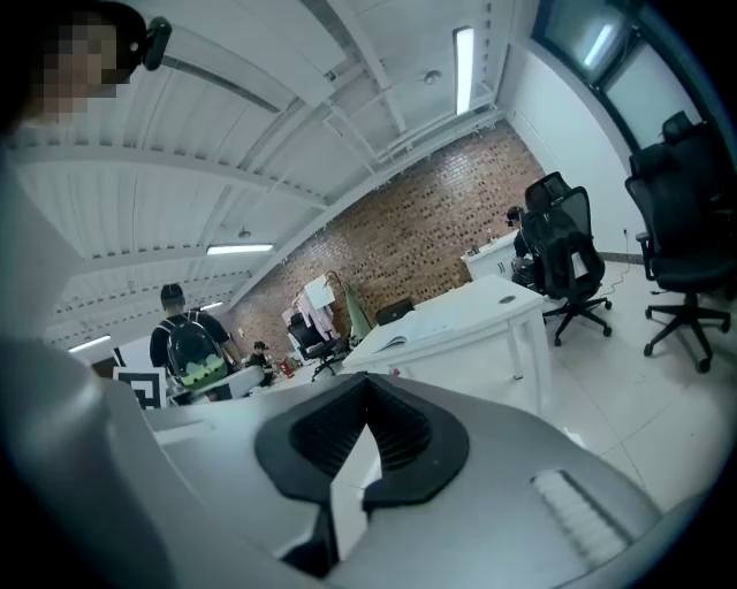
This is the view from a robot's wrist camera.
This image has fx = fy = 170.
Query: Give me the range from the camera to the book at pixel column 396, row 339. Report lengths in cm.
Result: Approximately 65.6 centimetres.
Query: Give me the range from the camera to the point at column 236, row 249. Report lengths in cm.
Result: Approximately 229.9 centimetres.
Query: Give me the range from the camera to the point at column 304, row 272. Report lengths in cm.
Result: Approximately 350.3 centimetres.
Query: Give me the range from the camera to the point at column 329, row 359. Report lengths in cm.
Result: Approximately 291.6 centimetres.
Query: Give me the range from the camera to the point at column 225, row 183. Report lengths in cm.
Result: Approximately 154.8 centimetres.
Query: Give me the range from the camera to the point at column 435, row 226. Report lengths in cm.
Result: Approximately 241.6 centimetres.
